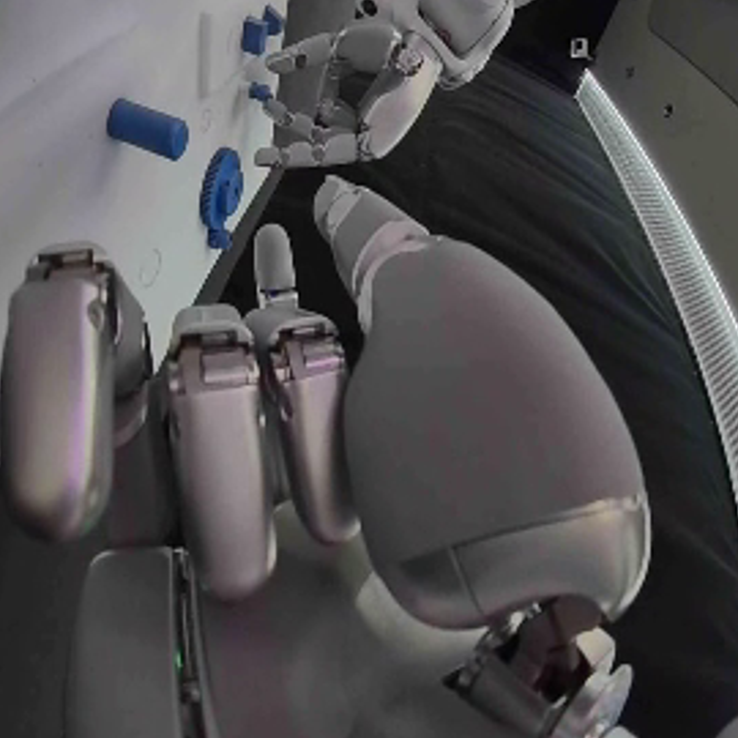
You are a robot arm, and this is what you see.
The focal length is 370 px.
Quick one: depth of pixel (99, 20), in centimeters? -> about 10.3 centimeters
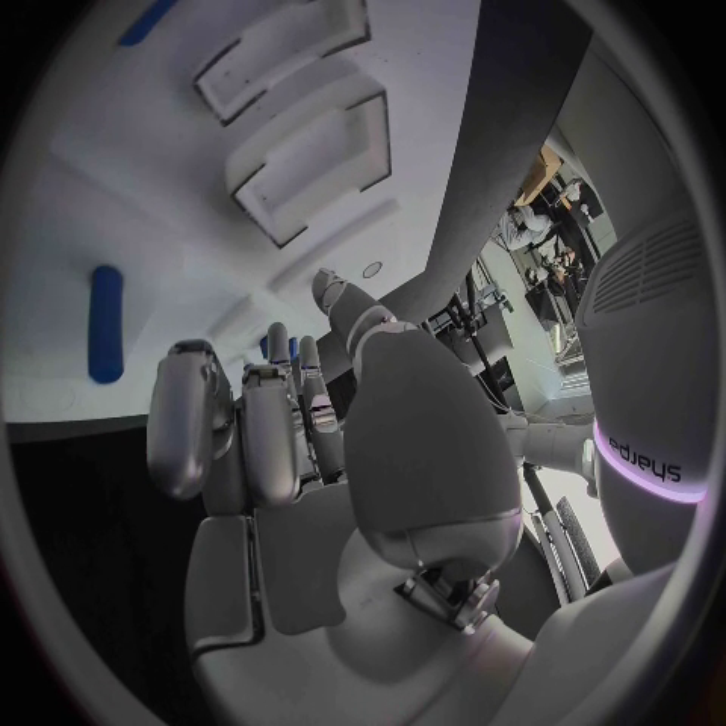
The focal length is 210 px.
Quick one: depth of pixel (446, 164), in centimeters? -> about 11.5 centimeters
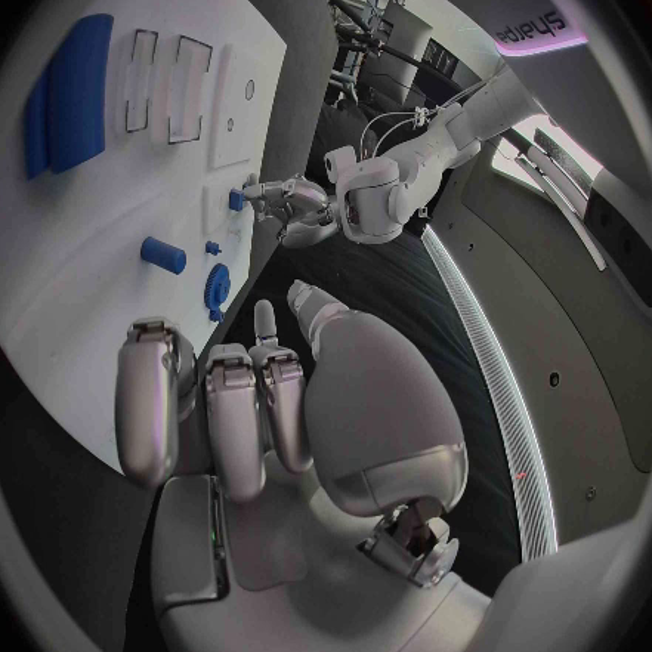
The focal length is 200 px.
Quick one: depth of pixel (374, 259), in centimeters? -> about 169.5 centimeters
